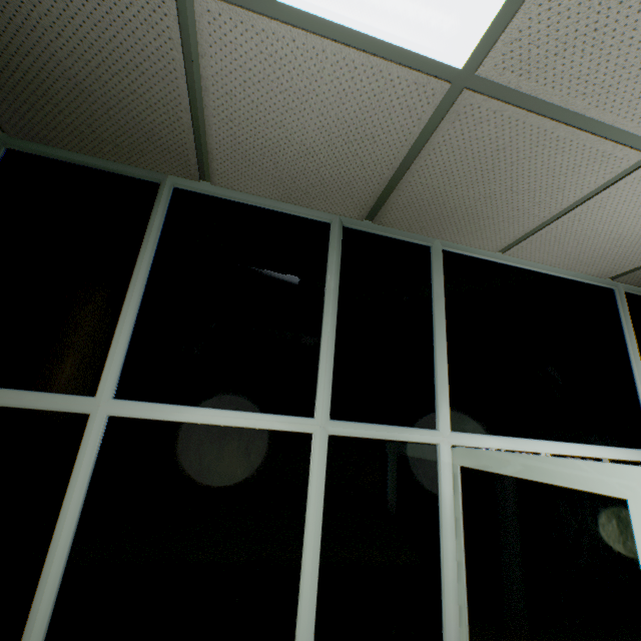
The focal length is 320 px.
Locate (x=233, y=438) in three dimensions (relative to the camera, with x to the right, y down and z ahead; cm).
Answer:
(-41, 56, 152)

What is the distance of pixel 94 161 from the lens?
5.65ft

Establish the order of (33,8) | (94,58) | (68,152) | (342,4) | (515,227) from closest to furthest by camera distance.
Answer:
(342,4) < (33,8) < (94,58) < (68,152) < (515,227)

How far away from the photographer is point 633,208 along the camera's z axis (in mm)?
1759

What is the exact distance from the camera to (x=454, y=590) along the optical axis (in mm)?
1543

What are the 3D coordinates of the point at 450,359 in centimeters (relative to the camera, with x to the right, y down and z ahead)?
(79, 23, 195)

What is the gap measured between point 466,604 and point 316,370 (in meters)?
1.33

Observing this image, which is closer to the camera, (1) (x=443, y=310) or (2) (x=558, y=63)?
(2) (x=558, y=63)

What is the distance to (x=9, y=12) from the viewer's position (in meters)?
1.12

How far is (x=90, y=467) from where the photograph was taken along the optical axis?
133cm

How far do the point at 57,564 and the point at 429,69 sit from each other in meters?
2.33

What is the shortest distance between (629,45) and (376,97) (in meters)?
0.83

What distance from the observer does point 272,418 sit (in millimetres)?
1565

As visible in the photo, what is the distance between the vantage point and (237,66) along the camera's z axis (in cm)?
123

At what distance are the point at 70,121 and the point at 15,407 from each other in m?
1.32

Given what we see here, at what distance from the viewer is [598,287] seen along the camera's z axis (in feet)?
8.13

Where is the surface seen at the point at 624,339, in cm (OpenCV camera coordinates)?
(226, 14, 238)

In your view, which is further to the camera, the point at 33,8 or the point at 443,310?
the point at 443,310

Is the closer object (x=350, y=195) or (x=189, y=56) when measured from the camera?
(x=189, y=56)

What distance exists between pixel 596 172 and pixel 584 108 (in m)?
0.43

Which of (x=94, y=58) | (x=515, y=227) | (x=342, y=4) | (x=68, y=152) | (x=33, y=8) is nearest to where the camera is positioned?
(x=342, y=4)

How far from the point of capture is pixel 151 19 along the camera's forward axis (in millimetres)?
1107

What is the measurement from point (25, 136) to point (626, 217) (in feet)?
10.8
